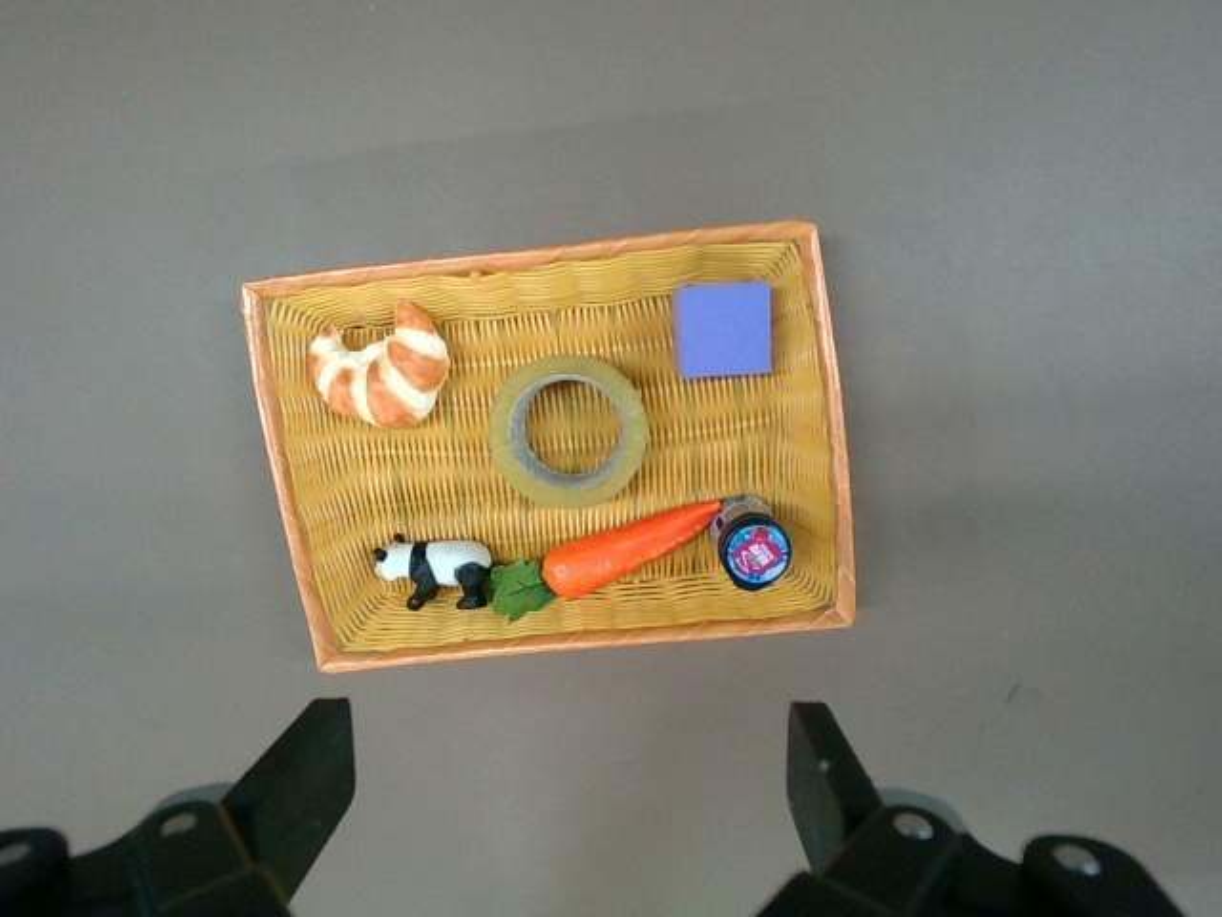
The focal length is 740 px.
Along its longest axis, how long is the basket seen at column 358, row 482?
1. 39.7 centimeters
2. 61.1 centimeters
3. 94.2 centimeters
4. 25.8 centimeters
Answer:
1
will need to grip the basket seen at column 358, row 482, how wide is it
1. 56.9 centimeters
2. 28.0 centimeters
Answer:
2
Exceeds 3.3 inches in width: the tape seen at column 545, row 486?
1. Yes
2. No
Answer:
1
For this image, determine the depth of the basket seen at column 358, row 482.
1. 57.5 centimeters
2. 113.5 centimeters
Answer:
1
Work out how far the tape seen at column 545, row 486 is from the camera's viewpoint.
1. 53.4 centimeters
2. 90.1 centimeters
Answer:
1
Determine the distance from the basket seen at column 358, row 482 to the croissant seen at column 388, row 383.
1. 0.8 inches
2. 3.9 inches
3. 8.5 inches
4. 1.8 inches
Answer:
2
